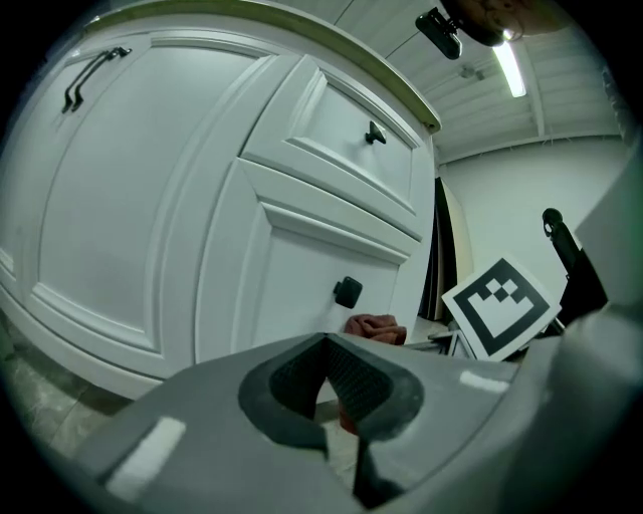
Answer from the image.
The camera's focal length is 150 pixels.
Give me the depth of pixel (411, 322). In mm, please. 254 millimeters
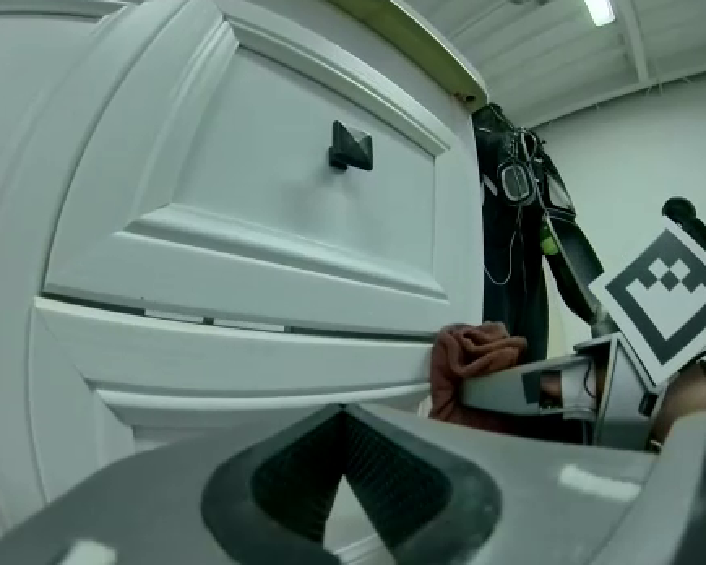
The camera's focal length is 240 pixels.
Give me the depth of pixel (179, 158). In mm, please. 98 millimeters
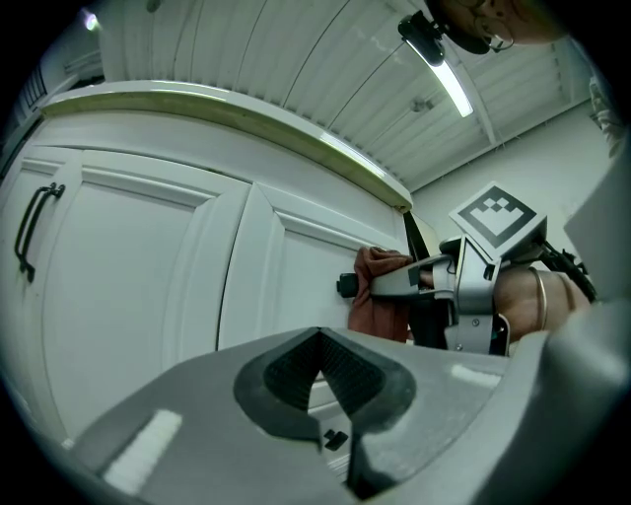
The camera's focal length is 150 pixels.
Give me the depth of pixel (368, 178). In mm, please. 265 millimeters
